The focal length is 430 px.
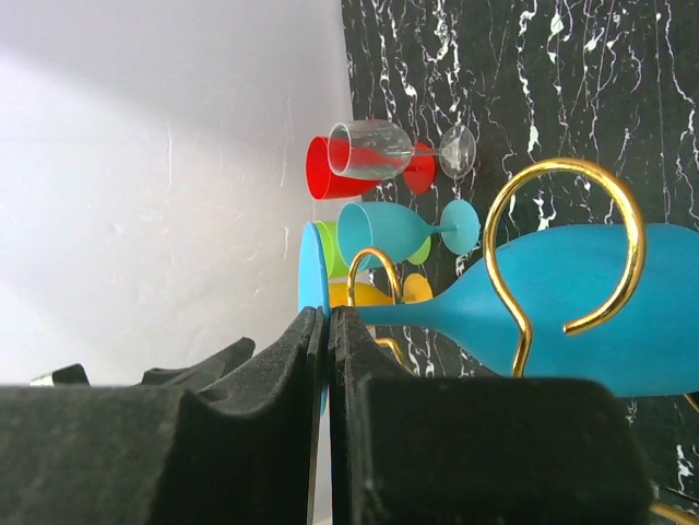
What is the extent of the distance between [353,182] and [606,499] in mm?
544

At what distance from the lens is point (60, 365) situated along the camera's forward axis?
0.621 m

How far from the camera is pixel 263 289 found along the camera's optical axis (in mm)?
760

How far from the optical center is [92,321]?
63.7 cm

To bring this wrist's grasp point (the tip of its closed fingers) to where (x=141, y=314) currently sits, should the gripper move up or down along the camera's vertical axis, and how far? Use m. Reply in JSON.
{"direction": "down", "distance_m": 0.058}

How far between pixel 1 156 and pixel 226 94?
0.333 meters

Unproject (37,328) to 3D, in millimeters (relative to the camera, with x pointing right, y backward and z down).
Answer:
(-444, -604, 88)

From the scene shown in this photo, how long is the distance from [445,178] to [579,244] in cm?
43.7

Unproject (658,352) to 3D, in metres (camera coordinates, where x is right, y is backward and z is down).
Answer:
(0.117, -0.162, 0.033)

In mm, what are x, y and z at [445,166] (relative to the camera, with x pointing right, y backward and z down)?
(131, -592, -137)

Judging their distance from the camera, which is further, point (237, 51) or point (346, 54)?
point (346, 54)

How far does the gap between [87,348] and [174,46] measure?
487 millimetres

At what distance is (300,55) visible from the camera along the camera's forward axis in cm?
78.0

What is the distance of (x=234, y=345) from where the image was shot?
42.5cm

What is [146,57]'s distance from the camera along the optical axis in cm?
66.0

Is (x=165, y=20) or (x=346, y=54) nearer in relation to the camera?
(x=165, y=20)

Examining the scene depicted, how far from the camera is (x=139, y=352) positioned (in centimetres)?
66.8

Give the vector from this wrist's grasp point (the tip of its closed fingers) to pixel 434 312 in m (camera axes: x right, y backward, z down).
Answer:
(0.043, -0.029, 0.002)

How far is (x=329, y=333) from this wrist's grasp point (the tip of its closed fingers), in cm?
1.3

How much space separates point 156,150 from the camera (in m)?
0.671

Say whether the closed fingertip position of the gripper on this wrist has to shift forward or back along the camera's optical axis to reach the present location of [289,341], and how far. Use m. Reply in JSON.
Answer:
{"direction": "back", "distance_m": 0.044}

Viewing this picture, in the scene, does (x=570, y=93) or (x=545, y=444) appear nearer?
(x=545, y=444)

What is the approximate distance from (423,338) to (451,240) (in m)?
0.177

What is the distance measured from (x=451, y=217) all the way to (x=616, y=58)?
259mm

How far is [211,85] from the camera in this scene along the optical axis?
2.321ft

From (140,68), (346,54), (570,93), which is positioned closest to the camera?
(570,93)

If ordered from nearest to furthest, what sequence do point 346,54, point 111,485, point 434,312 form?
point 111,485
point 434,312
point 346,54
